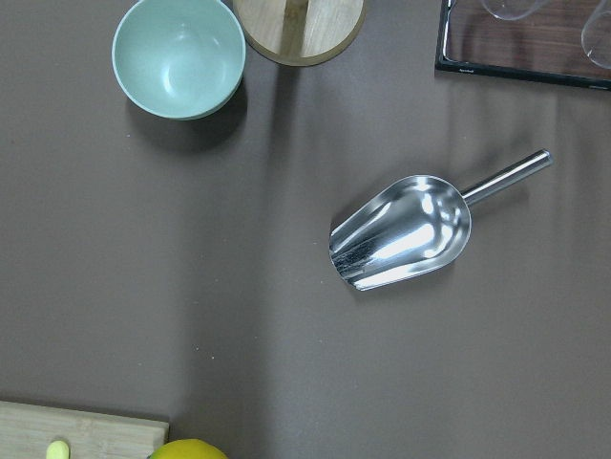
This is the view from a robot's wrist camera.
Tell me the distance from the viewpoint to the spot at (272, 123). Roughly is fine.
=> 0.49 meters.
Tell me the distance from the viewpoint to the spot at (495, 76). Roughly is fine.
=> 0.49 meters.
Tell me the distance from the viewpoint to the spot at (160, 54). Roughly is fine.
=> 0.48 meters.
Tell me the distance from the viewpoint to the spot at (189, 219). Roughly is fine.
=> 0.49 meters.
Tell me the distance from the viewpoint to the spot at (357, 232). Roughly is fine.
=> 0.46 meters.
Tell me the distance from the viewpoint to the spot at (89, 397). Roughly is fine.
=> 0.48 meters.
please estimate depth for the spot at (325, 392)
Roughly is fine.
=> 0.47 meters.
